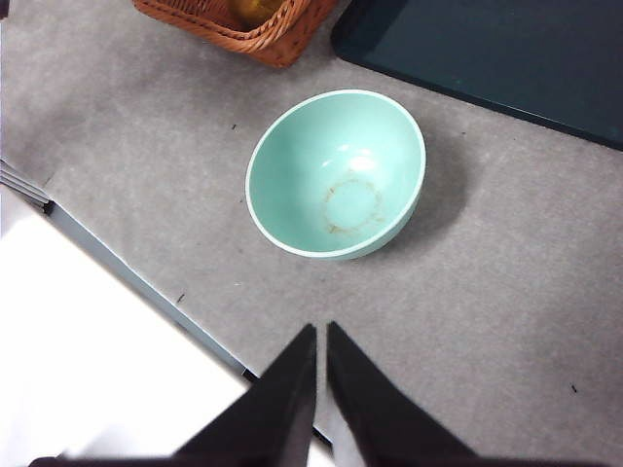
Q: Does the surface at (155, 372) appear deeper in the image than the surface at (113, 204)?
A: Yes
B: No
A: B: No
Q: Of the two, the surface at (548, 309) and the plate near (506, 58), which one is farther back?
A: the surface at (548, 309)
B: the plate near (506, 58)
A: B: the plate near (506, 58)
Q: Identify whichever of the surface at (400, 204) and the surface at (442, 74) lies farther from the camera.
A: the surface at (400, 204)
B: the surface at (442, 74)
A: B: the surface at (442, 74)
Q: How far away does the surface at (239, 21) sit from the point where this was shot?
A: 98 mm
B: 392 mm
C: 49 mm
D: 196 mm
A: B: 392 mm
Q: Camera distance of the bowl near (336, 174)?
A: 331 mm
B: 235 mm
A: A: 331 mm
Q: please estimate depth for the surface at (11, 80)
A: 538 mm
B: 252 mm
A: A: 538 mm
Q: The surface at (442, 74) to the plate near (506, 58), how far?
A: 29 mm
B: 46 mm
C: 19 mm
A: B: 46 mm
